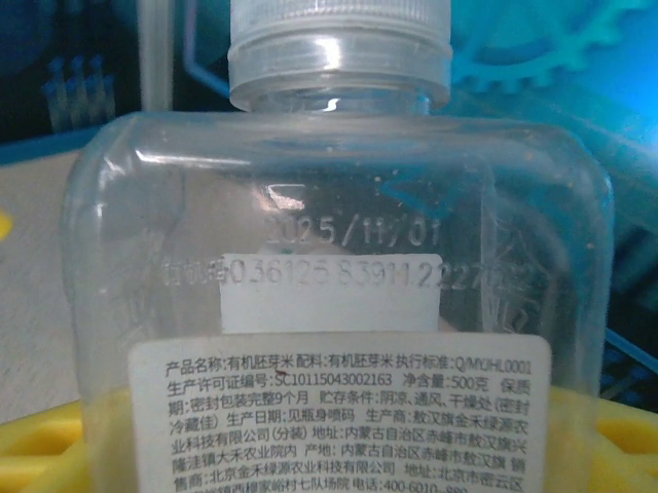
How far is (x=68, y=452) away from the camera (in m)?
0.060

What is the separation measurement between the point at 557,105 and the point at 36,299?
0.700 meters

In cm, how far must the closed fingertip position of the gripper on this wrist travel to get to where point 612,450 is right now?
5.3

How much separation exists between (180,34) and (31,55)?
26.3 centimetres

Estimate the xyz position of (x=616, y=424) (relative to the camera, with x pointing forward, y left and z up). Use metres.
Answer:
(0.070, -0.050, -0.031)

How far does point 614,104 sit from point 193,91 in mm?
750

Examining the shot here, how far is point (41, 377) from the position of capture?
1.478ft

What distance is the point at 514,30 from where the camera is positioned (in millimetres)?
477

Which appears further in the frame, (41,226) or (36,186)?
(36,186)

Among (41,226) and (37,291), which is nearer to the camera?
(37,291)

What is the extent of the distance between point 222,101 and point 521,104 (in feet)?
1.845

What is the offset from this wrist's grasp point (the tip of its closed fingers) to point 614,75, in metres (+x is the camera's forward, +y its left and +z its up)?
(0.347, -0.312, 0.228)

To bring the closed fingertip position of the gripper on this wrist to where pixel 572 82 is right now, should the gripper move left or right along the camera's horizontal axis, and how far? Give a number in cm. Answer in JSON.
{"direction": "right", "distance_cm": 28.1}

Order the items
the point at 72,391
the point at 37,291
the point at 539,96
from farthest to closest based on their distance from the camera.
the point at 37,291 > the point at 539,96 > the point at 72,391

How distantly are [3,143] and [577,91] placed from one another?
923 mm

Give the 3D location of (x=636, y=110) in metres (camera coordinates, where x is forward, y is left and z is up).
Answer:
(0.440, -0.339, 0.155)

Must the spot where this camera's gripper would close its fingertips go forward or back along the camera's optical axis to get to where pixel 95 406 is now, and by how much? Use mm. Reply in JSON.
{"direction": "back", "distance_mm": 33}

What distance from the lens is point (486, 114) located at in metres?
0.533

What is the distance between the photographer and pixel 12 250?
0.562 meters

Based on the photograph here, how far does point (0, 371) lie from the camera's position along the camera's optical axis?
1.455ft

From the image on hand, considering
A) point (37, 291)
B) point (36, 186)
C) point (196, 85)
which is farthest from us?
point (196, 85)

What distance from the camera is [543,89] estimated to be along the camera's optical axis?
0.484 m

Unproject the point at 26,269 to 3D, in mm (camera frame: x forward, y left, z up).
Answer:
(544, 416, -26)

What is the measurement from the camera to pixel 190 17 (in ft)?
2.527

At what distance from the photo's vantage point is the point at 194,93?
2.789ft

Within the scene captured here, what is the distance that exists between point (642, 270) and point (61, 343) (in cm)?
72.2

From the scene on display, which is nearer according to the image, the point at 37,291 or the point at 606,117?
the point at 606,117
